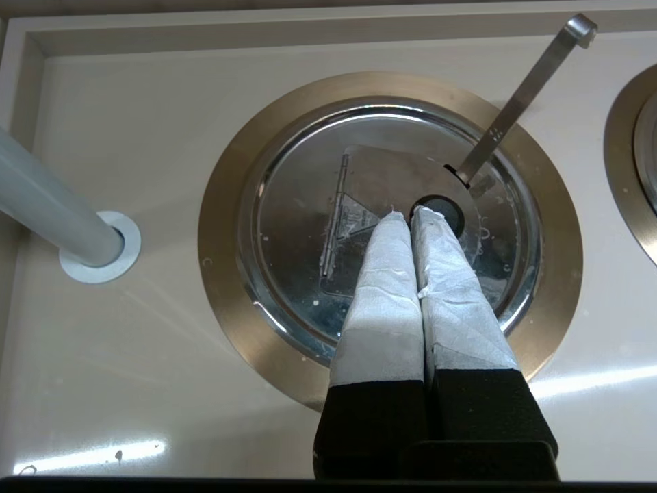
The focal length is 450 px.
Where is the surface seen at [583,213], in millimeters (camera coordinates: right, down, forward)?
(217, -28, 359)

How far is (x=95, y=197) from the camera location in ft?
1.186

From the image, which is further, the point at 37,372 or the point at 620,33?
the point at 620,33

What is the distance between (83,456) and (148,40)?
0.337 meters

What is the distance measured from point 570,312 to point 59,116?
0.444 m

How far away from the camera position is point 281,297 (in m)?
0.330

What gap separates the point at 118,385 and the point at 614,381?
349 millimetres

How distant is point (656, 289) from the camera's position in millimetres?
332

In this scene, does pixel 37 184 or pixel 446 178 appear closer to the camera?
pixel 37 184

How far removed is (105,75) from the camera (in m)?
0.409

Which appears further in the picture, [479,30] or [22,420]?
[479,30]

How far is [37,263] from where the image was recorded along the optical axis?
1.117ft

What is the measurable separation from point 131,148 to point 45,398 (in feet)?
0.643

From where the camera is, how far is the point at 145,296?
0.331 m

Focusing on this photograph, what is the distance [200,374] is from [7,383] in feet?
0.401

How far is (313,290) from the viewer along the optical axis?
13.12 inches

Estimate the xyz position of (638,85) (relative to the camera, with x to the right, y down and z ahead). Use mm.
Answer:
(305, -158, 409)

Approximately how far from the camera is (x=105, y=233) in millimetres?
320

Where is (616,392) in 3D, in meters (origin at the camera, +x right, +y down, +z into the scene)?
(0.210, 0.107, 0.302)

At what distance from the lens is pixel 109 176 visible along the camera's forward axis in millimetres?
369

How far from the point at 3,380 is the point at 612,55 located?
1.919 feet
